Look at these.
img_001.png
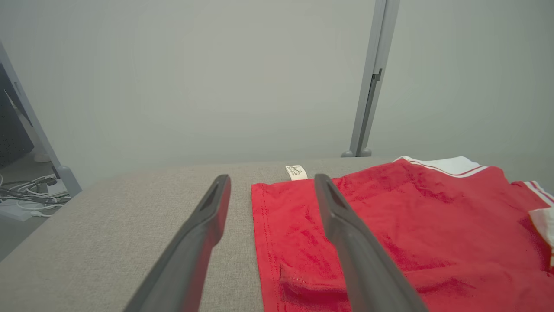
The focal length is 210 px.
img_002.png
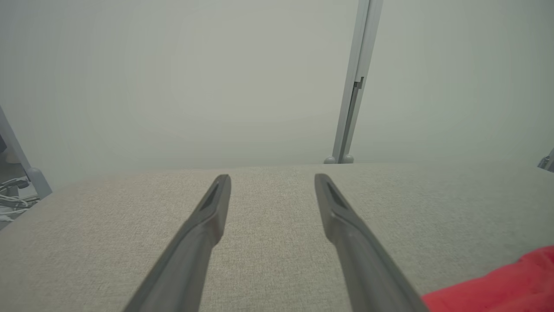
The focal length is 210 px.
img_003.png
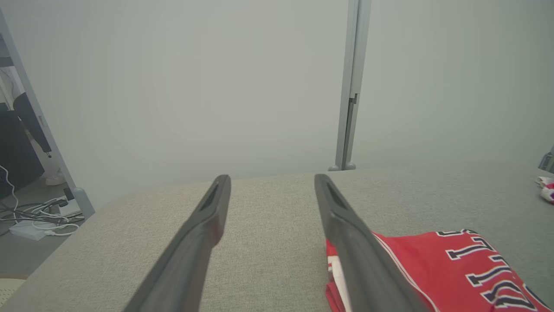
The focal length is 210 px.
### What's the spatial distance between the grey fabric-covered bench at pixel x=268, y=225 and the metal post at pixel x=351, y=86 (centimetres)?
59.0

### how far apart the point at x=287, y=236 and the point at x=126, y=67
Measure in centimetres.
67.2

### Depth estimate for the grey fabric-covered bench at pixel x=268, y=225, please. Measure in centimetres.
33.1

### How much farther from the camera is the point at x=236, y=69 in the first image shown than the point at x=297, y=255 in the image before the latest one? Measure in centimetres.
35.6

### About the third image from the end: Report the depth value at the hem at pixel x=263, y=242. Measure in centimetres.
22.9

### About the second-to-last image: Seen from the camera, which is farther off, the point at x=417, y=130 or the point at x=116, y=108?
point at x=417, y=130

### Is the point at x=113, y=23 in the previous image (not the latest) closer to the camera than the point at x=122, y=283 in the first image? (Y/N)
N

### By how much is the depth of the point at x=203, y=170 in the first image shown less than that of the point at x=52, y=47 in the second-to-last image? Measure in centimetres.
8.2

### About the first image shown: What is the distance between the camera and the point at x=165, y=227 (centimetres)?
25.8

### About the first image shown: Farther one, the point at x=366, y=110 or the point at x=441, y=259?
point at x=366, y=110

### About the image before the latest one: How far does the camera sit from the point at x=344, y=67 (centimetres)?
61.1

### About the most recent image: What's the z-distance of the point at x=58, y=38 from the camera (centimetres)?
54.3

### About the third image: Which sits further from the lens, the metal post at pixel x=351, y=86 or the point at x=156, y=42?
metal post at pixel x=351, y=86

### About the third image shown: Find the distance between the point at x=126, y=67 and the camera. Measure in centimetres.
60.3

